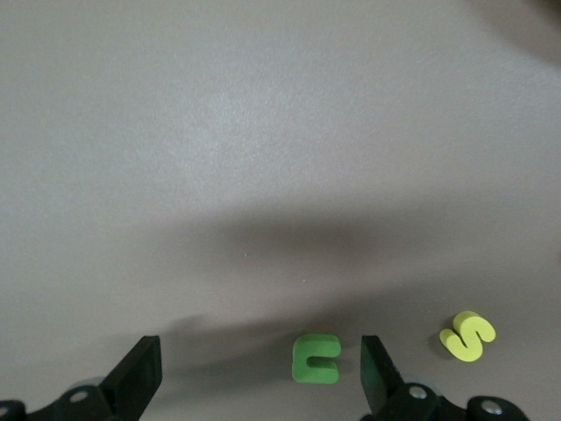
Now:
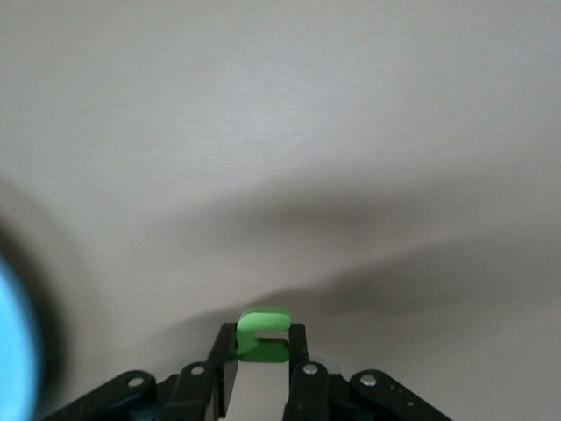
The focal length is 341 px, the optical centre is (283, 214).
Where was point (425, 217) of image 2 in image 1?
[265, 257]
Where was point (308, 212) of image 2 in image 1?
[141, 242]
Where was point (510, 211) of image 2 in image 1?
[352, 258]
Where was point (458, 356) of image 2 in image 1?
[297, 407]
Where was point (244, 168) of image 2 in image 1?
[77, 190]
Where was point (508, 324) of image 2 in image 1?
[349, 376]
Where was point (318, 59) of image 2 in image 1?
[160, 84]
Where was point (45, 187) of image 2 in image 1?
out of view
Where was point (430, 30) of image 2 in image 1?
[276, 66]
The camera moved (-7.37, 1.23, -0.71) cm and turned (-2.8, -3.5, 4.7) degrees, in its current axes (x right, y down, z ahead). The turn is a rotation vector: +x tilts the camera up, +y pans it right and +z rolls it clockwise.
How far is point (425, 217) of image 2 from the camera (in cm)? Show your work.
Match in image 1: (265, 257)
Lens distortion: small
With the camera's turn undone = (265, 257) rotated by (2.8, 3.5, -4.7) degrees = (289, 241)
Shift in x = 289 − 425 = -136 px
Pixels from centre = 289 − 283 = 6 px
Depth = (focal length × move right − pixels from centre × move ahead) / shift = (341 × (-7.37) − 6 × (-0.71)) / (-136) = (-2513.17 − (-4.26)) / (-136) = -2508.91 / (-136) = 18.4 cm
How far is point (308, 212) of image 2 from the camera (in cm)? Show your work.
Match in image 1: (141, 242)
Lens distortion: small
With the camera's turn undone = (141, 242) rotated by (2.8, 3.5, -4.7) degrees = (167, 235)
Shift in x = 167 − 308 = -141 px
Pixels from centre = 167 − 283 = -116 px
Depth = (focal length × move right − pixels from centre × move ahead) / shift = (341 × (-7.37) − (-116) × (-0.71)) / (-141) = (-2513.17 − 82.36) / (-141) = -2595.53 / (-141) = 18.4 cm
